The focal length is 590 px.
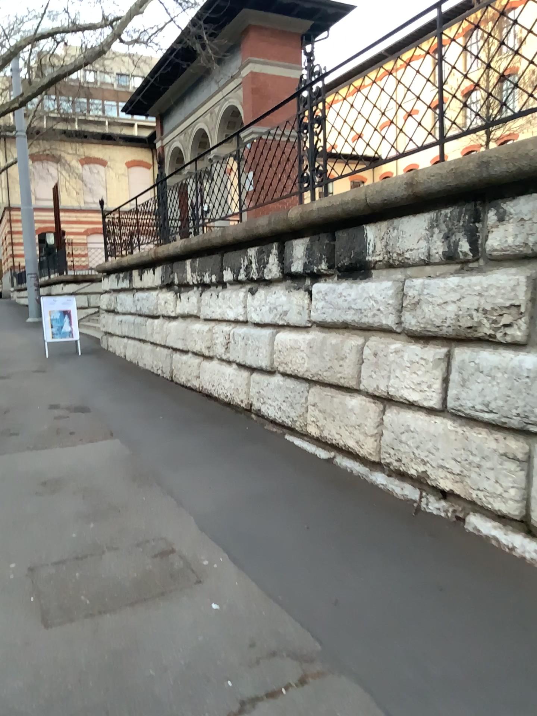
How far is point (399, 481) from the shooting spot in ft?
12.9

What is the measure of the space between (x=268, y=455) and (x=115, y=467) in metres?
1.21

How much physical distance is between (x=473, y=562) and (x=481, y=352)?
112cm

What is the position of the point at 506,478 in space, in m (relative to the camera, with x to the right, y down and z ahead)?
(1.27, 0.68, 3.16)

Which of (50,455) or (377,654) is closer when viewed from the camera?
(377,654)

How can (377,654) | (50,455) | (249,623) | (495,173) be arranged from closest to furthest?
(377,654) → (249,623) → (495,173) → (50,455)

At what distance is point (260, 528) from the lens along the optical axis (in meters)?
3.45

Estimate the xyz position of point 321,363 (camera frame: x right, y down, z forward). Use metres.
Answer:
(0.44, 0.11, 4.81)

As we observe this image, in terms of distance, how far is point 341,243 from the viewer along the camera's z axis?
457 cm

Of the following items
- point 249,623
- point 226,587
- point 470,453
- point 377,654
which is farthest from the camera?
point 470,453

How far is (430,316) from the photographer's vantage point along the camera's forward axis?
145 inches

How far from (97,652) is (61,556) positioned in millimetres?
955

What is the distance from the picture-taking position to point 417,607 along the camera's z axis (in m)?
2.58

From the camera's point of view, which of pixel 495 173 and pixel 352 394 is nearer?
pixel 495 173

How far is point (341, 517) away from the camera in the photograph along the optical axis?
357 centimetres

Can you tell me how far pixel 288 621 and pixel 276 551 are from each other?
2.23 feet

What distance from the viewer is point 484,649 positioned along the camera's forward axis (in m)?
2.29

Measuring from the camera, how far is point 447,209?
355 centimetres

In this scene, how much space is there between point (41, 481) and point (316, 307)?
2457 millimetres

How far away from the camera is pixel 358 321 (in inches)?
172

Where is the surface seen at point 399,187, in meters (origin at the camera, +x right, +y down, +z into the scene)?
(0.84, -1.03, 3.75)

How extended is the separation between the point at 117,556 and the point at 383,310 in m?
2.31

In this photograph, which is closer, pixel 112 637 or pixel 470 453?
pixel 112 637
